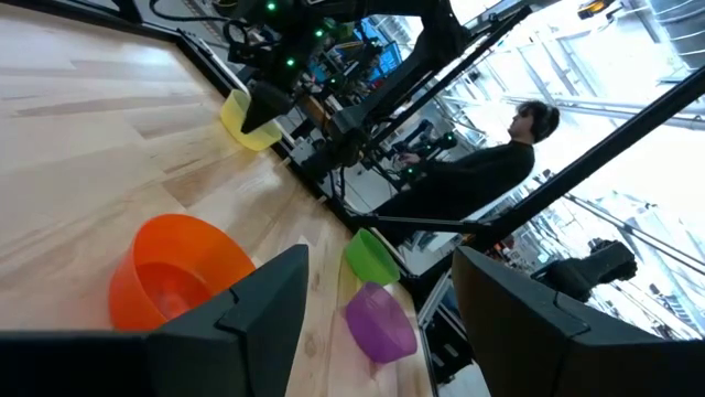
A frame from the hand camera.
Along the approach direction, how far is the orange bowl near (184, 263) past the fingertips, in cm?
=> 17.9 centimeters
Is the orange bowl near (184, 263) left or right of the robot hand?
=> left
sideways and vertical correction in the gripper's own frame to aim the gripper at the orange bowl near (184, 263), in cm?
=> left 16.1 centimeters, down 10.2 centimeters
